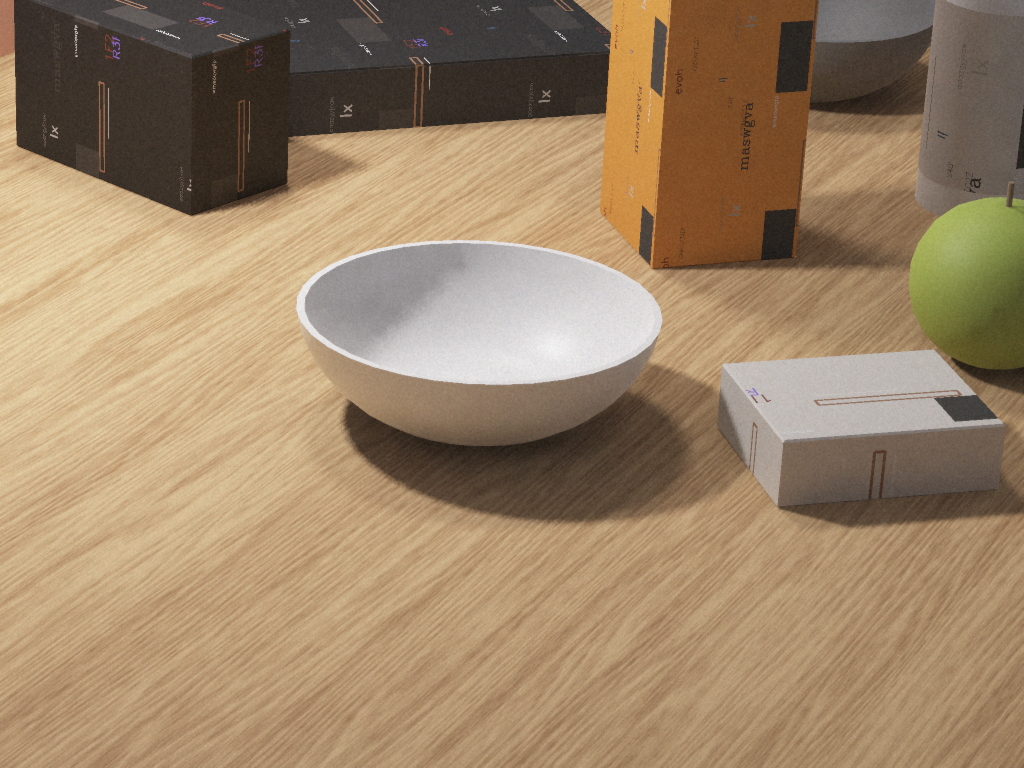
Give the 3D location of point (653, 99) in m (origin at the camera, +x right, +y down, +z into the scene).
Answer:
(0.060, -0.121, 1.349)

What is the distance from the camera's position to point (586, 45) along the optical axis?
1544 mm

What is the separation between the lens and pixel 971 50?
4.615 ft

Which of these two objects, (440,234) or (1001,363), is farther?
(440,234)

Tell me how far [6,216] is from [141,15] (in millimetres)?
111

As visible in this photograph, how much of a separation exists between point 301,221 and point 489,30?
20.5 cm

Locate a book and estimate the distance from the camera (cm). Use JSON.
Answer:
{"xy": [436, 61], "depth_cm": 151.2}

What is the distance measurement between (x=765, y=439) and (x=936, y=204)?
30.9 cm

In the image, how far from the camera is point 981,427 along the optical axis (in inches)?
46.13

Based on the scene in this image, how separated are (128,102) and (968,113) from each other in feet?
1.23

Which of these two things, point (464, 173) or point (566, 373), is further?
point (464, 173)

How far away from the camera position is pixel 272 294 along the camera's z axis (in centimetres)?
132.4

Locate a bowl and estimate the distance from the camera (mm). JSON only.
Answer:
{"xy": [478, 337], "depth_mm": 1266}

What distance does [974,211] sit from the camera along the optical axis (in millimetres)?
1268

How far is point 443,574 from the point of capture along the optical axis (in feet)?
3.62

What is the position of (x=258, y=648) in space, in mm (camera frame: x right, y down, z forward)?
(-84, 88, 1050)

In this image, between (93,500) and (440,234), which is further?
(440,234)

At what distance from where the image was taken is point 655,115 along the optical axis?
4.423ft

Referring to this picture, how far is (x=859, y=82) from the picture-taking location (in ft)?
5.09
